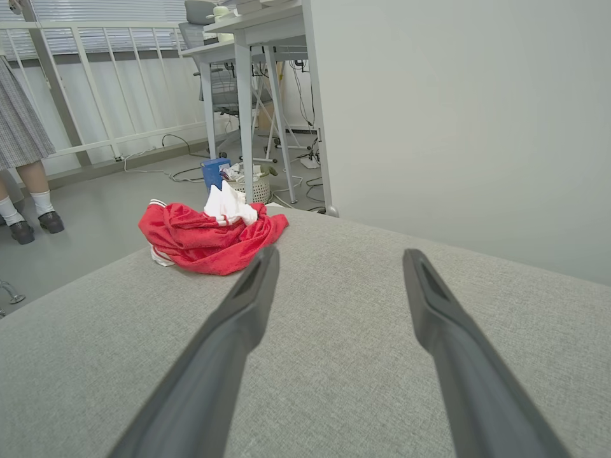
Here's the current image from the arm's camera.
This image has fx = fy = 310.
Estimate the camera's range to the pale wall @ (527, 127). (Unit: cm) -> Roughly 44.9cm from the viewpoint.
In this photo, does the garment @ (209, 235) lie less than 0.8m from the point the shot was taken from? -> Yes
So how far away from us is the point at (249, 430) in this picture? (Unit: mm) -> Somewhere near 213mm.
